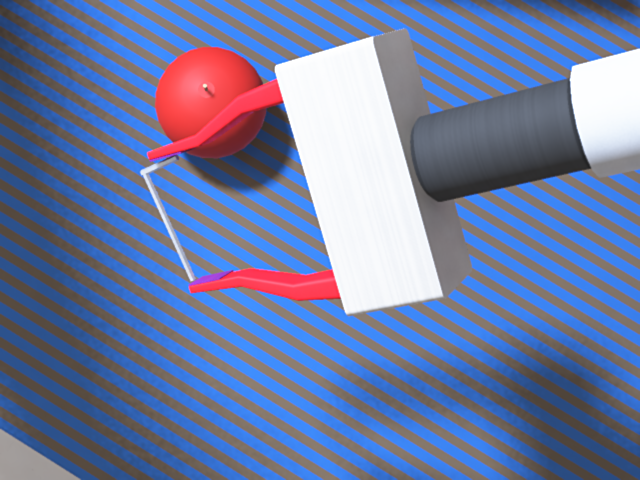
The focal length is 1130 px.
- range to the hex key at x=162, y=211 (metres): 0.579
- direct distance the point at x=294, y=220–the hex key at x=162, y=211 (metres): 0.236
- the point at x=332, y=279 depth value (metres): 0.542
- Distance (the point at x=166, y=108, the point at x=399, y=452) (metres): 0.286
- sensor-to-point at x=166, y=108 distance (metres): 0.756
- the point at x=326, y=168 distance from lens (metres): 0.512
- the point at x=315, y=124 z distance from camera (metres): 0.509
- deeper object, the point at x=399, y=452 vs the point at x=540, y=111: point at x=399, y=452
